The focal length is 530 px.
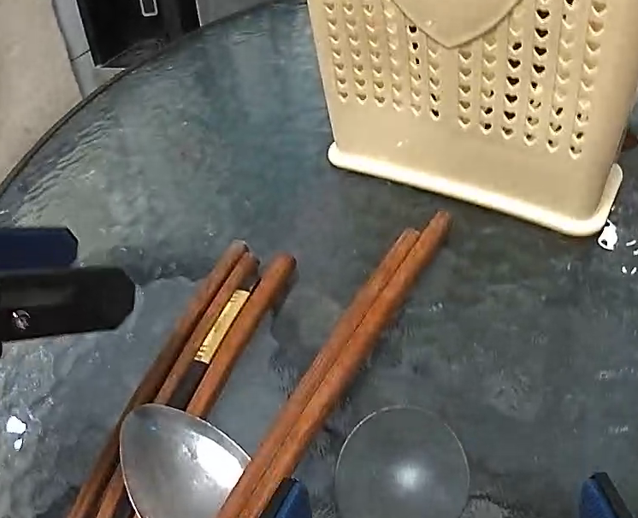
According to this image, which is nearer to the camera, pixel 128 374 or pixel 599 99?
pixel 599 99

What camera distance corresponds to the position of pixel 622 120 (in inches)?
6.19

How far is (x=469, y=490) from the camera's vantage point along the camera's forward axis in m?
0.130

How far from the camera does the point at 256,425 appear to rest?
159 millimetres

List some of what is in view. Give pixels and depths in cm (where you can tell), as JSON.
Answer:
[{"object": "metal spoon", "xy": [176, 480], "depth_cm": 13.4}, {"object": "cream perforated utensil holder", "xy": [468, 26], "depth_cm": 16.4}, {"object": "clear plastic spoon", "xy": [403, 464]}]

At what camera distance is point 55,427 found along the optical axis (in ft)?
0.573

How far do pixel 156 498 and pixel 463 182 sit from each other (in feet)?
0.548

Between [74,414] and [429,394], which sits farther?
[74,414]

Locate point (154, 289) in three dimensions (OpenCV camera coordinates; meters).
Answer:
(-0.070, 0.011, 0.215)

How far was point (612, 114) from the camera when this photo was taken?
15.4cm

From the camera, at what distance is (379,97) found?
0.213m

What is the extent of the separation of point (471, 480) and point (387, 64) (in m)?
0.155

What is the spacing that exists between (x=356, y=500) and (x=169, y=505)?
0.053 metres

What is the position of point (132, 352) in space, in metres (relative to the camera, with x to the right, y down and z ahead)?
(-0.073, 0.033, 0.192)

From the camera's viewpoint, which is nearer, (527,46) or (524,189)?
(527,46)

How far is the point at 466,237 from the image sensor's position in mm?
203

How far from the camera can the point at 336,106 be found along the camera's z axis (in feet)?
0.757

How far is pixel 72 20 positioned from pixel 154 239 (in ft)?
3.045
